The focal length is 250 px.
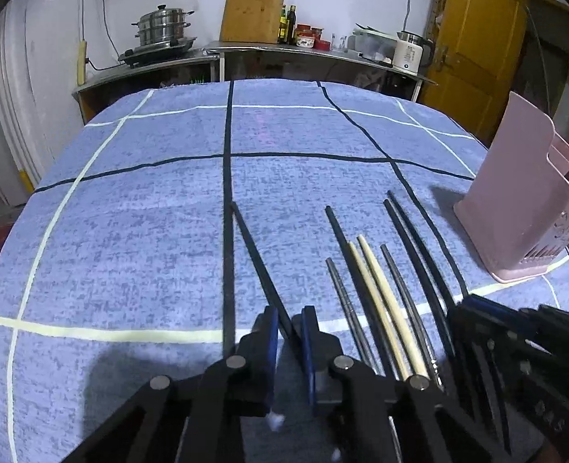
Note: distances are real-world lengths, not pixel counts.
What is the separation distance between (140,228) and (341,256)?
136mm

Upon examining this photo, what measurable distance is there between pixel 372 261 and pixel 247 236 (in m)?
0.081

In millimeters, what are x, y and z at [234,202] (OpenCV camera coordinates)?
(-36, -21, 176)

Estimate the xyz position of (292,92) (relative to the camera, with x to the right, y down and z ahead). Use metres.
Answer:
(0.013, -0.235, 0.373)

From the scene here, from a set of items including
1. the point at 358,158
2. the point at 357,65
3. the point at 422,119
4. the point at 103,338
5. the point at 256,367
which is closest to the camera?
the point at 256,367

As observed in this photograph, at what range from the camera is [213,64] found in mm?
857

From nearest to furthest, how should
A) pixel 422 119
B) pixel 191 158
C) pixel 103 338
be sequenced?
pixel 103 338 < pixel 191 158 < pixel 422 119

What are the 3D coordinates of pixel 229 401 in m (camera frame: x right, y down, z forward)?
(-0.017, 0.050, 0.060)

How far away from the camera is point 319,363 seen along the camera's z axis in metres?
0.075

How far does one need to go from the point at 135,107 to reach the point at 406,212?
41.2 cm

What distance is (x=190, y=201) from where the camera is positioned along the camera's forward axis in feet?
0.568

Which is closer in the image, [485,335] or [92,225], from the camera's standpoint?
[485,335]

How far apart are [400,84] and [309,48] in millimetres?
575

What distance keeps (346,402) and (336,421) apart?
0.157 feet

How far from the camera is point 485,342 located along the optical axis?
0.306ft

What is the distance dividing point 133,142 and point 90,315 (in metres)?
0.206

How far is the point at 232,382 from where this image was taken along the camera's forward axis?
6.8cm

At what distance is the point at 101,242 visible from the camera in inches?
5.48

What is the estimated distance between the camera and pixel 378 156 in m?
0.244

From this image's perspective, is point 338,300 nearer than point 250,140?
Yes

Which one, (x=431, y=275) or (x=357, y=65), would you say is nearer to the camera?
(x=431, y=275)

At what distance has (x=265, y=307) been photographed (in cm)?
11.4

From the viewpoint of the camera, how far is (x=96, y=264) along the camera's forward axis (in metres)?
0.128
